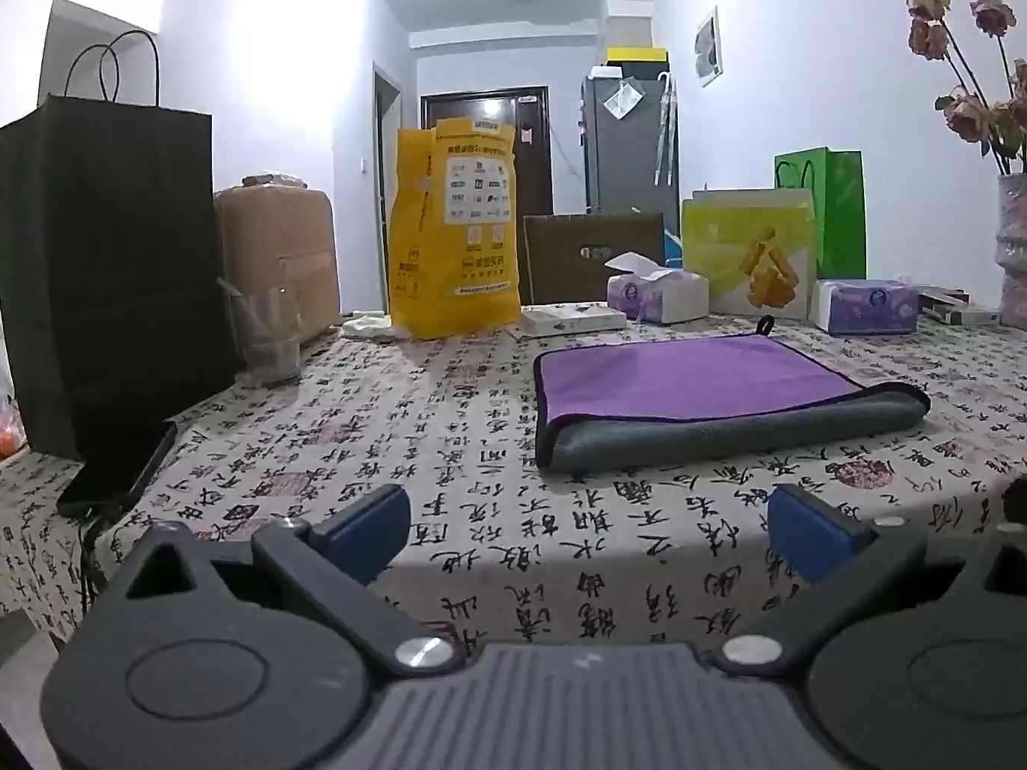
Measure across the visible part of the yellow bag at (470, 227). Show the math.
Physical span ≈ 18.6 cm
Edges: (391, 230), (514, 226)
Span in pixels = sqrt((514 - 391)^2 + (230 - 226)^2) = 123 px
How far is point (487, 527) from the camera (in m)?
0.290
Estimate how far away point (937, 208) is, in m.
1.052
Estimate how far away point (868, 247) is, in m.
1.368
